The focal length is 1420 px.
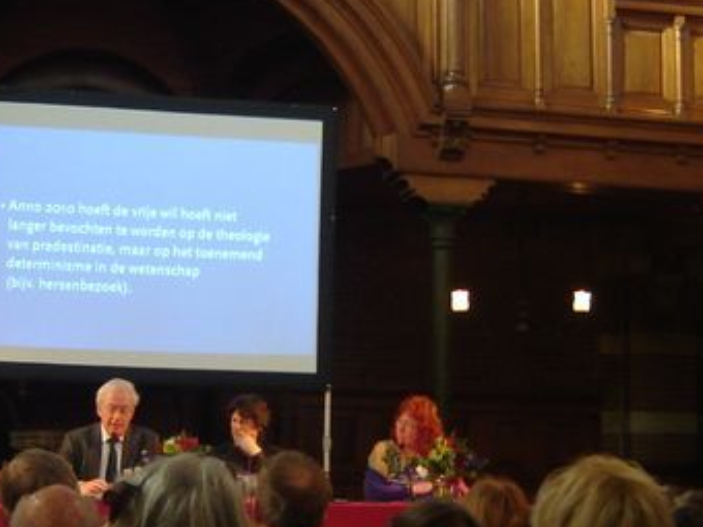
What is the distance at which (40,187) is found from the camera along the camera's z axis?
8920 mm

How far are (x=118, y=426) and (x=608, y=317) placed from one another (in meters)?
7.12

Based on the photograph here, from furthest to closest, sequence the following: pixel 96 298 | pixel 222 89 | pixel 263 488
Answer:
pixel 222 89 → pixel 96 298 → pixel 263 488

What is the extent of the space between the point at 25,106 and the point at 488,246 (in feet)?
19.2

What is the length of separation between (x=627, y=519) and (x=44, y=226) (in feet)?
22.4

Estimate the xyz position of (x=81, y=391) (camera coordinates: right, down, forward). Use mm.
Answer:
(-2424, 1152, 12648)

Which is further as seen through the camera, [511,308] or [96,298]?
[511,308]

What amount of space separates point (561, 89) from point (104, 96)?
3.77 m

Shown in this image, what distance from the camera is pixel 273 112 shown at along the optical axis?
9.29m

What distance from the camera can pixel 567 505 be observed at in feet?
8.42

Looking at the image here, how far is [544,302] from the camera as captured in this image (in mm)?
13822

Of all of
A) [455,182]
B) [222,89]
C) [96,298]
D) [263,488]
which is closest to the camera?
[263,488]

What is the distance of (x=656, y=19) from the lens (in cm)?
1136

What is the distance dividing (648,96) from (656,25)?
0.59m

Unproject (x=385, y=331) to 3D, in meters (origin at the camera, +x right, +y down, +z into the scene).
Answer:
(0.32, 0.64, 13.41)

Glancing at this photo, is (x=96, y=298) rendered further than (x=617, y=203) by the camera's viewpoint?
No

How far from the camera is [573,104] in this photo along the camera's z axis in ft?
36.2

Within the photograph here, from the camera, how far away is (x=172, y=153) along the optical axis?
30.0 feet

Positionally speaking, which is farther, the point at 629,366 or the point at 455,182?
the point at 629,366

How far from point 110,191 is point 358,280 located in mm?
4746

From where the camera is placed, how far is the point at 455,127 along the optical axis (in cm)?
1064

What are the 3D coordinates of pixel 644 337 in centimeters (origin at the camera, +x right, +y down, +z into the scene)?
(289, 74, 1416)

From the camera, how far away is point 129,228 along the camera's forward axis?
8978mm
